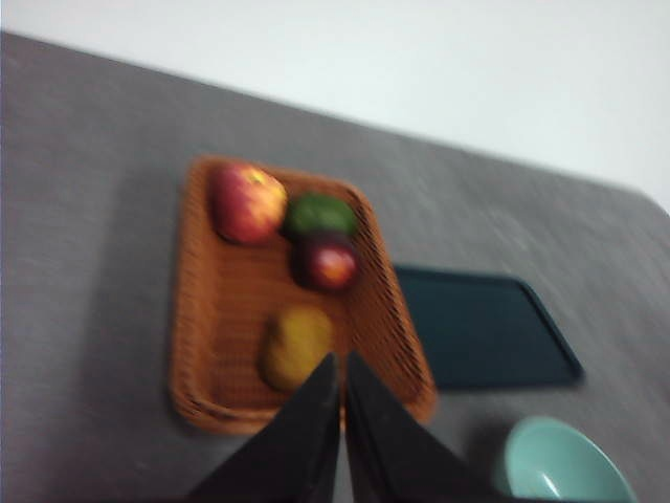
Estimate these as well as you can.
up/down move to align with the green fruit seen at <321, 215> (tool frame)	6.2 cm down
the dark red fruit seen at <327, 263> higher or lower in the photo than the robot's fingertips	higher
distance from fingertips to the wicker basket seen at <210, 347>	28.1 cm
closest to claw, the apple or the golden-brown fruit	the golden-brown fruit
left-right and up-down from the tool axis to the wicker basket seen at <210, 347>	10.6 cm left / 13.3 cm down
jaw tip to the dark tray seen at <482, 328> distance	44.9 cm
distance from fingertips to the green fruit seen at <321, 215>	36.4 cm
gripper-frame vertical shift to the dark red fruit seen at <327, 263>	9.2 cm down
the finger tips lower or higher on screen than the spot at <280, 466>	higher
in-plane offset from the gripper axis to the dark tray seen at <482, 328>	15.7 cm right / 19.9 cm down
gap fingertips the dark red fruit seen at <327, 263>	31.4 cm
